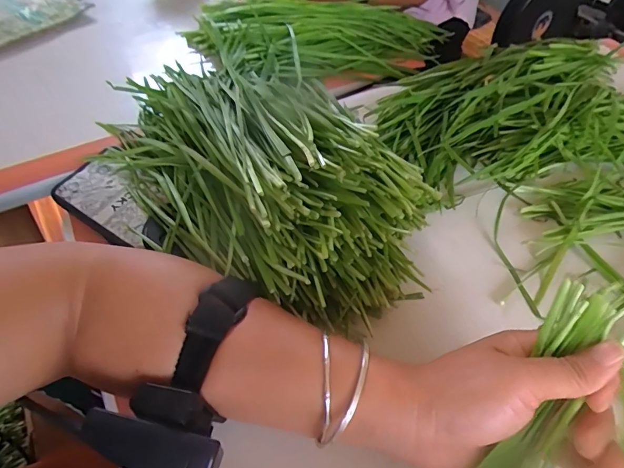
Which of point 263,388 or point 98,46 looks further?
point 98,46

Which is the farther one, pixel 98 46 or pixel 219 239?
pixel 98 46

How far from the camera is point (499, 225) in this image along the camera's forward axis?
375mm

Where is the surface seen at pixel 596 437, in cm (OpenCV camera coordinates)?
(13.8, 9.8, 20.0)

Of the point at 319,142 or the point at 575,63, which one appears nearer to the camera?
the point at 319,142

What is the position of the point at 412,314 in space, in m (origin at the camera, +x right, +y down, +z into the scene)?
(0.079, 0.063, 0.326)

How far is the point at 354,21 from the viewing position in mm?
554

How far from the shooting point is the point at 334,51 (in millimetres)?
532

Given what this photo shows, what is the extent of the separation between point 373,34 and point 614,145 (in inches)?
12.72

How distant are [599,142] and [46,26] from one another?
0.688 m

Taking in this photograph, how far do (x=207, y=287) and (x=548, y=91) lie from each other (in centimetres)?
39.4

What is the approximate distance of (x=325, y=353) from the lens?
23.1 cm

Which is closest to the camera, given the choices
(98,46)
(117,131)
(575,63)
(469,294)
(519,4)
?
(469,294)

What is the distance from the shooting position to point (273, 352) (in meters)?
0.232

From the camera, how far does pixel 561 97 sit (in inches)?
16.92

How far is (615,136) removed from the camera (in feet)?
1.457

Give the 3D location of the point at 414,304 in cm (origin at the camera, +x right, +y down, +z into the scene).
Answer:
(8.2, 5.6, 33.1)

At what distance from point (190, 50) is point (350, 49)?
0.694ft

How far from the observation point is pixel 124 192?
0.366 metres

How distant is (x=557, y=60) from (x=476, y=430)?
0.426 meters

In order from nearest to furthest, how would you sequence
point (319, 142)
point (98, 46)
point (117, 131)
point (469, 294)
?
point (319, 142) < point (469, 294) < point (117, 131) < point (98, 46)

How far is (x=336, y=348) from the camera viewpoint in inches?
9.26
